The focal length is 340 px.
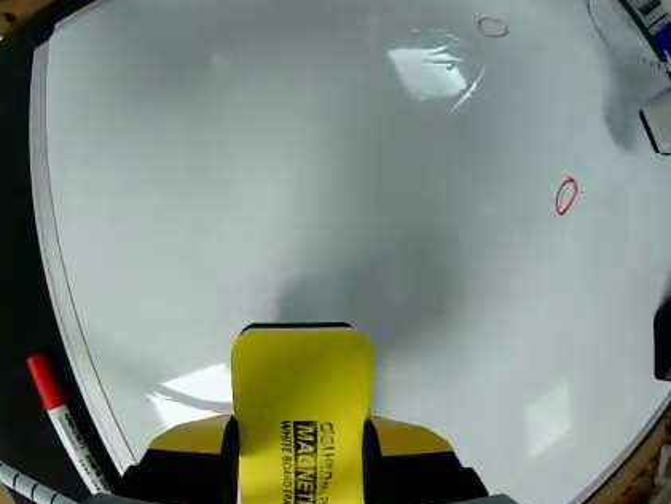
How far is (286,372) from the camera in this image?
0.097 meters

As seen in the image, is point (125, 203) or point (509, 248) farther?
point (509, 248)

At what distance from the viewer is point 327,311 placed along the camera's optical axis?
174 millimetres

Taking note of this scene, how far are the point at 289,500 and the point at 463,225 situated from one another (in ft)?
0.554

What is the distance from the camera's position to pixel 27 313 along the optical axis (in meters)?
0.149

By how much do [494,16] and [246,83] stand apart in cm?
23.8

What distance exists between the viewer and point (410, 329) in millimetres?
179

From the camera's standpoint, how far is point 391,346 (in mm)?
176

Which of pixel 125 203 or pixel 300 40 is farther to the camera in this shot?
pixel 300 40

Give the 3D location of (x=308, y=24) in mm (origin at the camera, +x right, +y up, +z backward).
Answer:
(-15, 162, -199)

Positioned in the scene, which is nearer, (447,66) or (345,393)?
(345,393)

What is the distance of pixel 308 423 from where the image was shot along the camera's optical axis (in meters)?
0.095

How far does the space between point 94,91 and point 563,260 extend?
1.157 feet

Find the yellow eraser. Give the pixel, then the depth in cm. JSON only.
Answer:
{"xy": [298, 436], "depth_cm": 9.5}

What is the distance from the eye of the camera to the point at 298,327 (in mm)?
104

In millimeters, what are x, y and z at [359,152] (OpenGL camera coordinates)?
(14, 58, -189)

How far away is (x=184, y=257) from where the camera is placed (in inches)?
6.59

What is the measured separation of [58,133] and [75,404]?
18.6 centimetres
